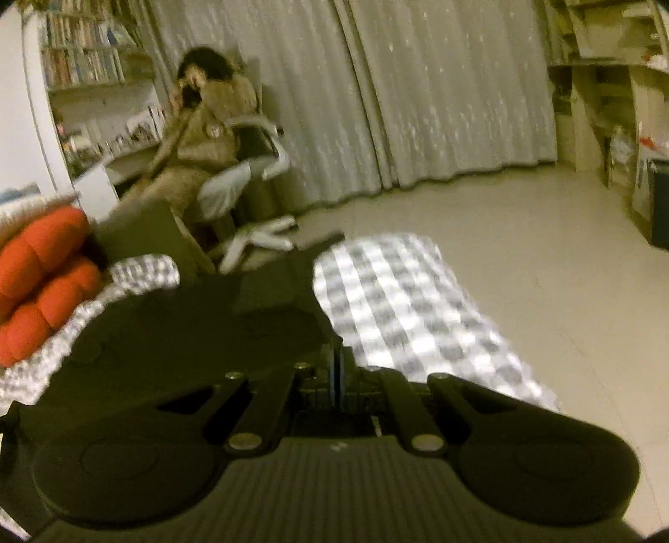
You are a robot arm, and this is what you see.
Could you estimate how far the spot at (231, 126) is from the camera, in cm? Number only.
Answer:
105.9
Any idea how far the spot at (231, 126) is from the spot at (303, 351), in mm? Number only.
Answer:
1120
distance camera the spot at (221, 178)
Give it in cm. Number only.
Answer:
103.9
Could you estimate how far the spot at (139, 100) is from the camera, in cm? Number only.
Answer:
143.9
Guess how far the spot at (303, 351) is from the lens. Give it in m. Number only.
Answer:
0.227
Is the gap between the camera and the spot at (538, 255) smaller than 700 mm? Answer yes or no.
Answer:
No
